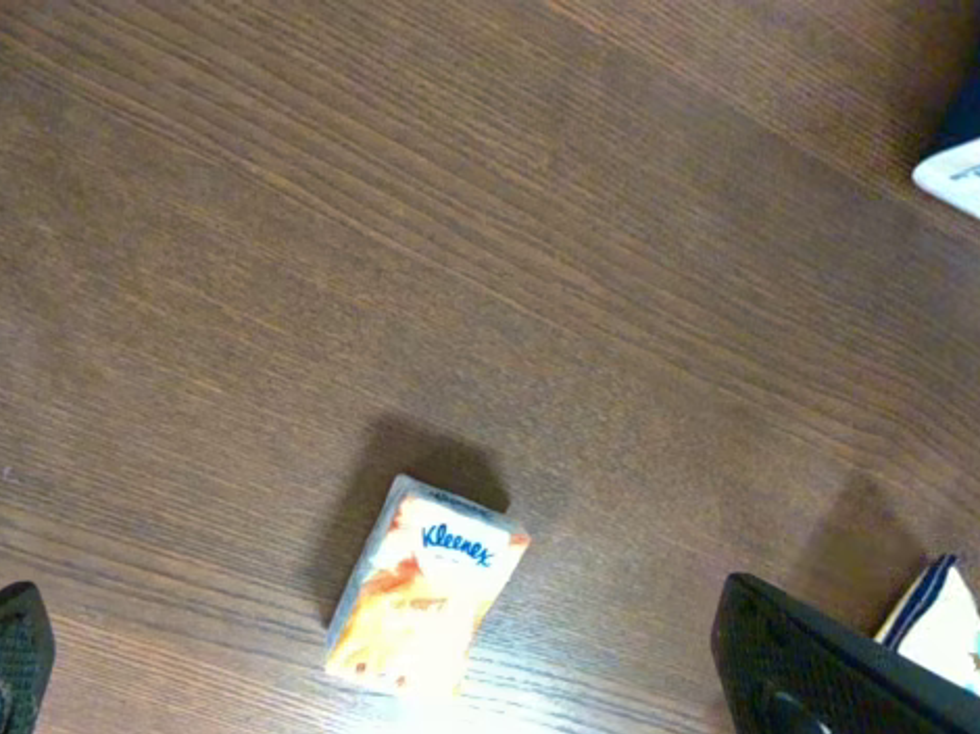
Determine the physical width of the small tissue pack. I need it in cm. Roughly is fine. Digits only. Answer: 5
Give me the depth of the small tissue pack. I need it in cm. Roughly is fine. Digits only. Answer: 24
How long is it, the small tissue pack? I need it in cm. Roughly is fine. Digits only. Answer: 7
